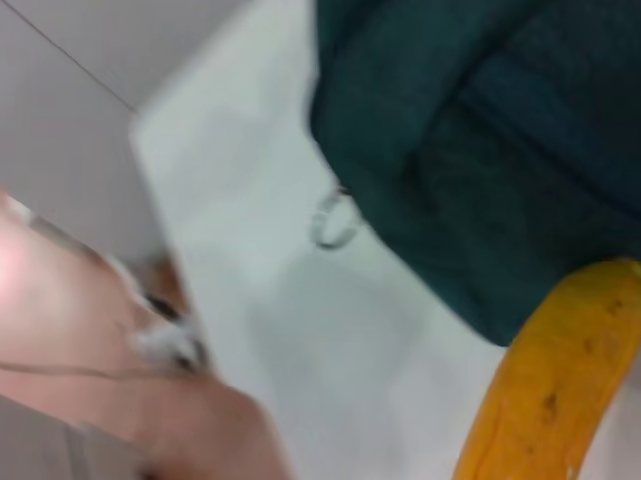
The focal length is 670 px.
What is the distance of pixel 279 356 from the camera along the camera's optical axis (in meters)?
0.432

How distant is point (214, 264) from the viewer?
0.515 m

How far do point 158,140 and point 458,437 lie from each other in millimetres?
438

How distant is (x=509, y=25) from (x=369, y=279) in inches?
9.35

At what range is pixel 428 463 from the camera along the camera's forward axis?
0.341 meters

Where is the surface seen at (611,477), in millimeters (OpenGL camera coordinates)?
(124, -101, -290)

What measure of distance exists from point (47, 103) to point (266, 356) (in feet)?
4.234

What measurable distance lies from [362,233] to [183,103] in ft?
1.001

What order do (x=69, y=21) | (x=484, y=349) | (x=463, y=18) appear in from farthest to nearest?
(x=69, y=21) → (x=484, y=349) → (x=463, y=18)

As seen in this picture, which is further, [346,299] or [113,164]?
[113,164]

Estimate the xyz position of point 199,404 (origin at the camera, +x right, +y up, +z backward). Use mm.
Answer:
(-275, -375, -1540)

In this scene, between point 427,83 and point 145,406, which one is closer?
point 427,83

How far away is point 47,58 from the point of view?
145.1 cm

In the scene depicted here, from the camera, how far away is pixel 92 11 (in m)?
1.411

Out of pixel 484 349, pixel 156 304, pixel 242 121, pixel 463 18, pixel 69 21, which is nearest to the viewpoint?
pixel 463 18

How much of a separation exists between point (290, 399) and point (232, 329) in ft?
0.263

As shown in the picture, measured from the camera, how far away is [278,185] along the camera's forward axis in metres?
0.519

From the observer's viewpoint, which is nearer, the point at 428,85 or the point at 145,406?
the point at 428,85

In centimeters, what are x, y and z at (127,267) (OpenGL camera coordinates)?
(-55.9, -8.0, -196.9)

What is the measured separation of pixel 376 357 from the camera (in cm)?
39.0

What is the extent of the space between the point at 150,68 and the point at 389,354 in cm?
132.0

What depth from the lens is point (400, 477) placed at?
1.132 feet

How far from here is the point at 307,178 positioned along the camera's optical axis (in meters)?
0.505
